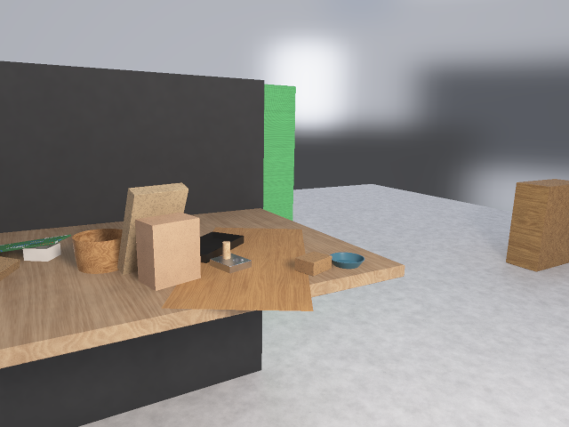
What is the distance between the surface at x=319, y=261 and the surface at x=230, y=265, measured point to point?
191 mm
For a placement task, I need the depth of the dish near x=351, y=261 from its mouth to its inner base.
15 mm
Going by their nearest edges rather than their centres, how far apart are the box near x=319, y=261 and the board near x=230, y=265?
98 mm
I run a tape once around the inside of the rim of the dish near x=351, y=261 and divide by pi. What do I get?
78 mm
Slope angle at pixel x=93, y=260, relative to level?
84°
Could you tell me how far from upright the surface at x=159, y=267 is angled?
0°
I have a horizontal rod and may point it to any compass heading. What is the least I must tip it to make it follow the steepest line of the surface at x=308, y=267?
89°
